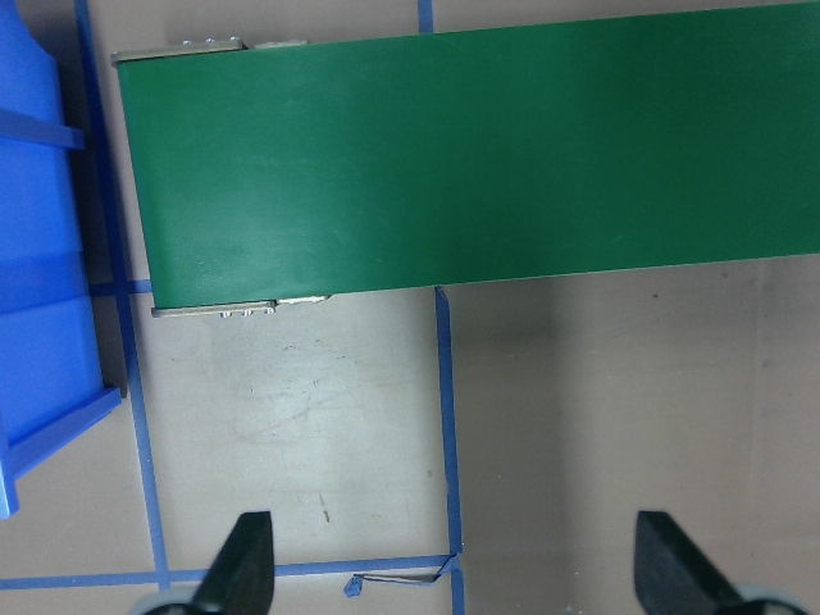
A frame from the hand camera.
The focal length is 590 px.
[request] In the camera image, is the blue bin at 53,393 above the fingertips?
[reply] Yes.
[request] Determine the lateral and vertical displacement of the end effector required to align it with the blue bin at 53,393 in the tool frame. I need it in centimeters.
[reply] It's 24.9 centimeters to the left and 2.3 centimeters down in the gripper's frame.
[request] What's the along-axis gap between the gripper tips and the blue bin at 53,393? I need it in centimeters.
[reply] That'd be 22.3 centimeters.
